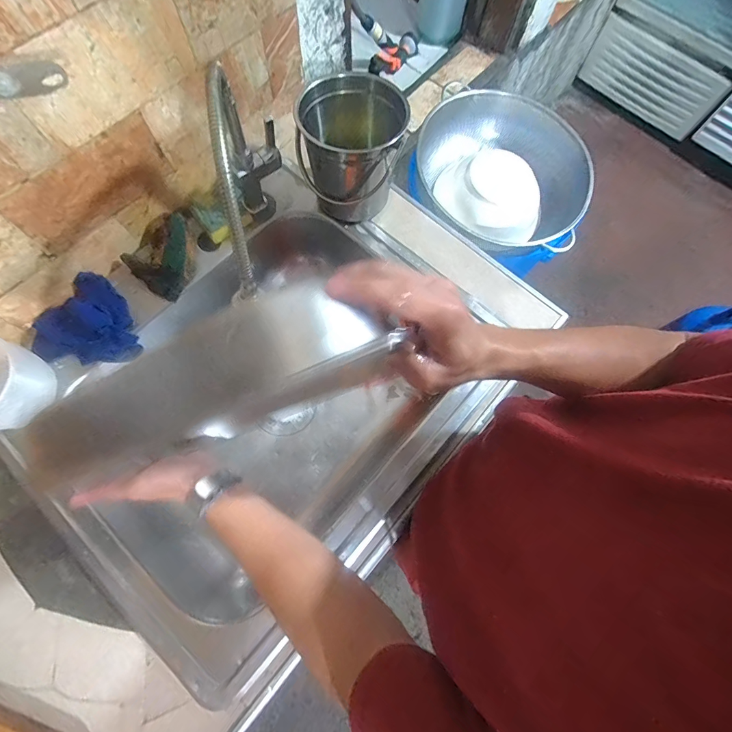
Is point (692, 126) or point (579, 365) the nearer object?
point (579, 365)

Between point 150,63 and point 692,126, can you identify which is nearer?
point 150,63

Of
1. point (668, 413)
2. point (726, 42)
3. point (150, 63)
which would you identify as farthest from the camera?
point (726, 42)

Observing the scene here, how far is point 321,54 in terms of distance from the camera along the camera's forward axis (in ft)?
2.15

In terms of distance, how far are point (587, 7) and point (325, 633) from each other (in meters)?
2.29

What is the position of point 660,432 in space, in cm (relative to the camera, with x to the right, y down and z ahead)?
(18.2, 4.1, 23.6)

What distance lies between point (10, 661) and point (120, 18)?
2.408 ft

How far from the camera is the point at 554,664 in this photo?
188mm

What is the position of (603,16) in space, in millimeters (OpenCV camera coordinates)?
(1012, -1493, 1630)

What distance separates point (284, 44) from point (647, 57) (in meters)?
1.85

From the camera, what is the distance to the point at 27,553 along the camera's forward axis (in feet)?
1.59

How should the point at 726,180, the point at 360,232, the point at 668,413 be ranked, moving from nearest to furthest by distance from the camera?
the point at 668,413 < the point at 360,232 < the point at 726,180

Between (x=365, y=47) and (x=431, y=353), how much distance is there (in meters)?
1.33

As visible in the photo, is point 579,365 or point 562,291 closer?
point 579,365

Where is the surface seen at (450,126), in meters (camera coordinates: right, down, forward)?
(0.171, -0.485, 0.775)

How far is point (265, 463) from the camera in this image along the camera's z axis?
656mm

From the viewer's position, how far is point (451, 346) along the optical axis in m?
0.26

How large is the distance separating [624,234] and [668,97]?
63.4cm

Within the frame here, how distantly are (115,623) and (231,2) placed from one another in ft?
2.55

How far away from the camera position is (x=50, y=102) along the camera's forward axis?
402mm

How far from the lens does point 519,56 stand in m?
1.29

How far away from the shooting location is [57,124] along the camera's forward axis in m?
0.42

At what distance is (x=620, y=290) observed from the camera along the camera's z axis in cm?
158.2
